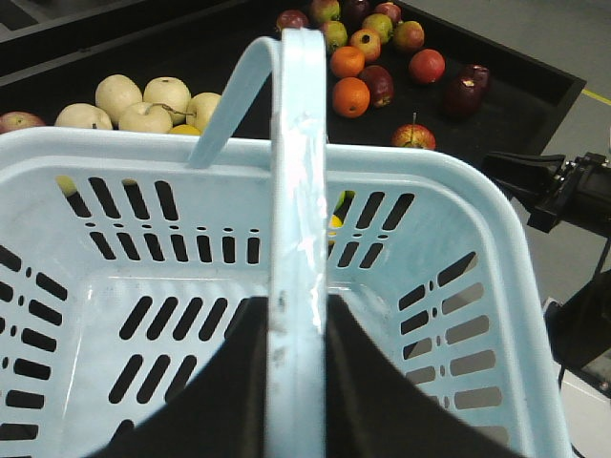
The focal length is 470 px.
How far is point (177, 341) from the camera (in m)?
0.331
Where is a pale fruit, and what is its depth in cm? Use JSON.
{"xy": [117, 93], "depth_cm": 77.8}
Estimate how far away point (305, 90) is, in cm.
12.5
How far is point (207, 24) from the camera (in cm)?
103.3
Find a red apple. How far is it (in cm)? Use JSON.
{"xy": [410, 135], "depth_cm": 83.3}
